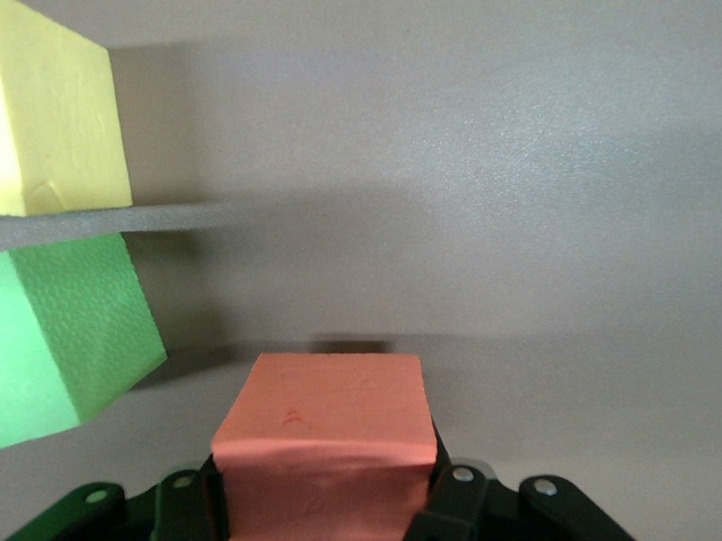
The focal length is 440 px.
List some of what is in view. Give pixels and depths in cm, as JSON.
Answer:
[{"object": "orange block", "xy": [328, 434], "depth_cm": 11.9}]

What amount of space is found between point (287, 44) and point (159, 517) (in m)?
0.17

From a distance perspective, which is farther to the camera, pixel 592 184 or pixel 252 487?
pixel 592 184

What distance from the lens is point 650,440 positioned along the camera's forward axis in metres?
0.20

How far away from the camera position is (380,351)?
0.643ft

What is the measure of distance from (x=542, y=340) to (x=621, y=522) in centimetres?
10.2

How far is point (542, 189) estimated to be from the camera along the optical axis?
0.597 feet

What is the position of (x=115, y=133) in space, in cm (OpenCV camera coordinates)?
(-10.2, -5.7, 17.8)

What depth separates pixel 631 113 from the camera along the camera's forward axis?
0.577ft

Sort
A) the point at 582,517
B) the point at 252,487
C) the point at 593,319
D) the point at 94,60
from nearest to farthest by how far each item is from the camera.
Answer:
1. the point at 582,517
2. the point at 252,487
3. the point at 94,60
4. the point at 593,319

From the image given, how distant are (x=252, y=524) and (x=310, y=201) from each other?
0.392 feet

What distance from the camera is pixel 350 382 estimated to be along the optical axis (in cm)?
14.7

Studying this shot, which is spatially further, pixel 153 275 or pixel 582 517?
pixel 153 275

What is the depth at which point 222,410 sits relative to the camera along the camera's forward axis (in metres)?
0.20

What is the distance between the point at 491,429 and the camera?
0.660 feet

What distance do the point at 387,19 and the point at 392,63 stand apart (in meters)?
0.02

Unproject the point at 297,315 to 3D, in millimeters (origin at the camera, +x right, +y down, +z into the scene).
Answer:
(-29, 19, 194)

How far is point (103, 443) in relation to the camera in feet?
0.68
